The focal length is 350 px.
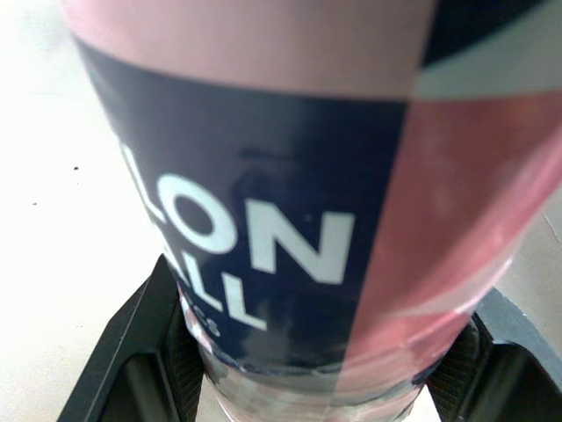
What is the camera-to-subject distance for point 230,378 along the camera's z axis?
0.064 m

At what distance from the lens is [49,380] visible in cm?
10.2

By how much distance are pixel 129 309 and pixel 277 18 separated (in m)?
0.057

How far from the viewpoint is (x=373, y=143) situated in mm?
38

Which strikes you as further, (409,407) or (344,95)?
(409,407)

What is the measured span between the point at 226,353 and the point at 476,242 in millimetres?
45

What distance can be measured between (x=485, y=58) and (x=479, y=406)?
0.200 feet

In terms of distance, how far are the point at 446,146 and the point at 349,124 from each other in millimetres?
12

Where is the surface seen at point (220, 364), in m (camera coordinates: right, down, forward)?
(-0.011, 0.028, 0.063)

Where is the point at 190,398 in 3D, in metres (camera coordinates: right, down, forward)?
(-0.019, 0.038, 0.070)

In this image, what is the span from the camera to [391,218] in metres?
0.043

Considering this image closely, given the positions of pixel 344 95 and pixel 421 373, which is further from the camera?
pixel 421 373

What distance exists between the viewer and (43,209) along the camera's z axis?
0.134 meters

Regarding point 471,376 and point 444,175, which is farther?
point 471,376

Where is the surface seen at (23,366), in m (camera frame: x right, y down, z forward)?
(-0.079, 0.047, 0.104)

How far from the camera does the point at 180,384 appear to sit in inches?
2.58

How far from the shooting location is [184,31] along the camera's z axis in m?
0.036

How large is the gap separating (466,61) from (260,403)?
0.208ft

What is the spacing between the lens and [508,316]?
6.3 cm

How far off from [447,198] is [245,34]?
3.1cm

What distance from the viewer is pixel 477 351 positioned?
6.0cm
